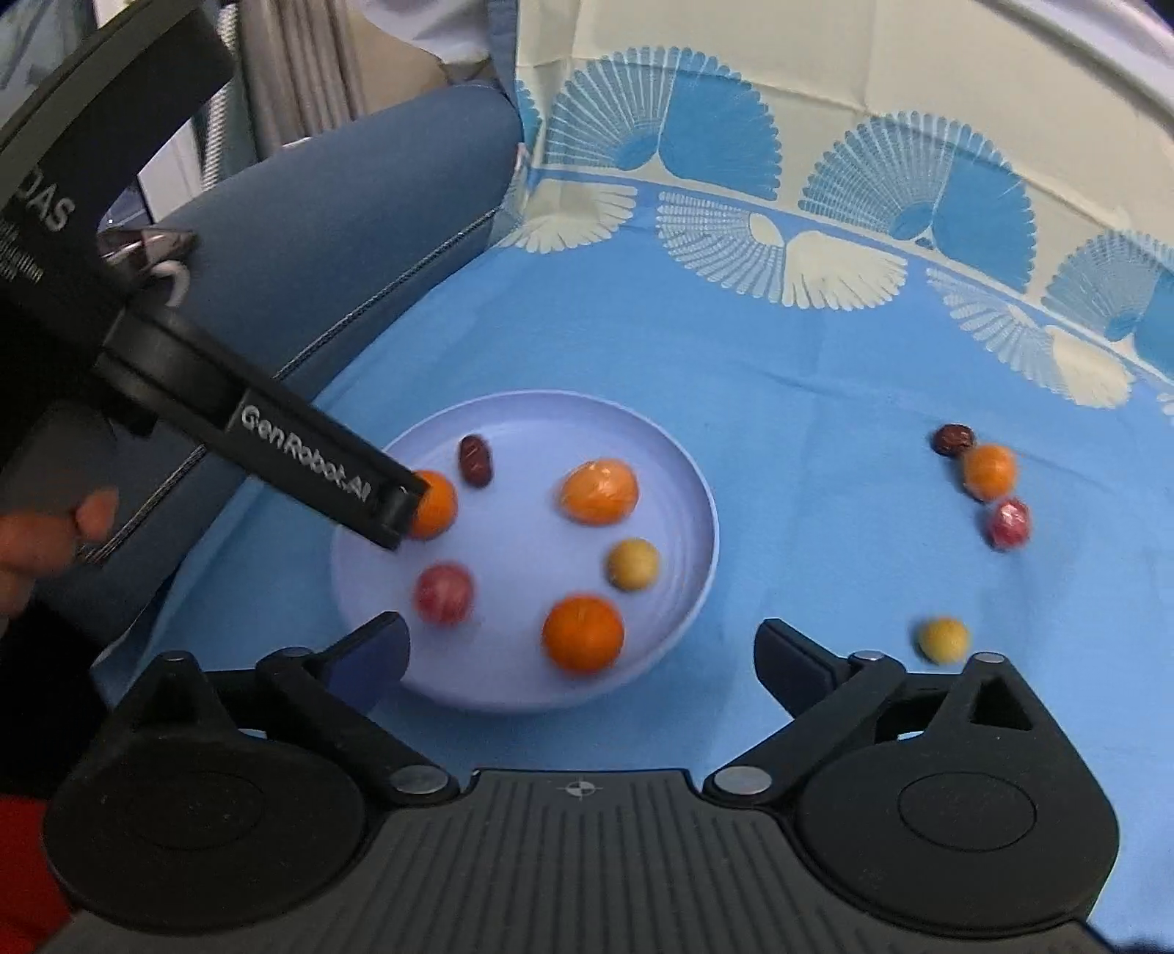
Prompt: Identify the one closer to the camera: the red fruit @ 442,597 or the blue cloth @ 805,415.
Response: The red fruit.

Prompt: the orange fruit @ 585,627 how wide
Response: Approx. 3.6 cm.

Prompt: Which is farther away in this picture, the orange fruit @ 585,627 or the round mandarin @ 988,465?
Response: The round mandarin.

